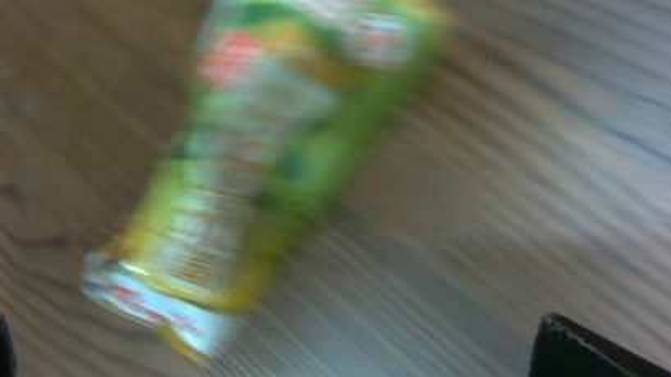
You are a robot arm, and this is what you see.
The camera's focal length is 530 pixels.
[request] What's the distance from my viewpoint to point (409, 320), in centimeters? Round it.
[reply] 18 centimetres
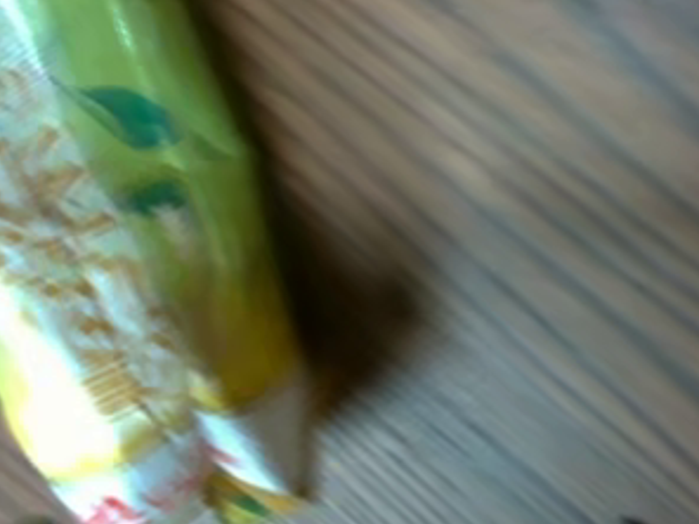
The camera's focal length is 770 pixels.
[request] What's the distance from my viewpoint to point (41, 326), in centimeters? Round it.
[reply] 11 centimetres
